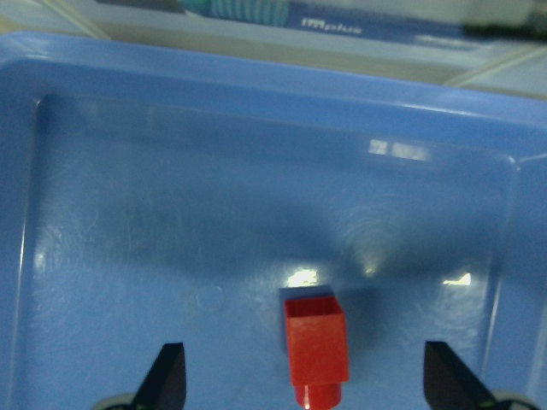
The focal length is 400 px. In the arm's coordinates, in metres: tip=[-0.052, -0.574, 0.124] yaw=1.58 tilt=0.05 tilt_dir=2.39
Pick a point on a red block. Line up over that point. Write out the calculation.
Red block: at (316, 320)
Going straight down, the gripper lands at: (294, 301)
Offset right in the image ≈ 0.010 m
Offset up in the image ≈ -0.006 m
Image right, in the arm's axes = (cos(yaw), sin(yaw)) = (cos(1.58), sin(1.58)) = (-0.009, 1.000)
Image up, in the arm's axes = (-sin(yaw), cos(yaw)) = (-1.000, -0.009)
Move = offset right × image right + offset up × image up = 0.010 × (-0.009, 1.000) + (-0.006) × (-1.000, -0.009) = (0.006, 0.010) m
Goal = tip + move = (-0.052, -0.574) + (0.006, 0.010) = (-0.046, -0.564) m
Length of the move = √(0.006² + 0.010²) = 0.012 m
Already lined up (within 0.02 m)? 0.012 < 0.02, so yes
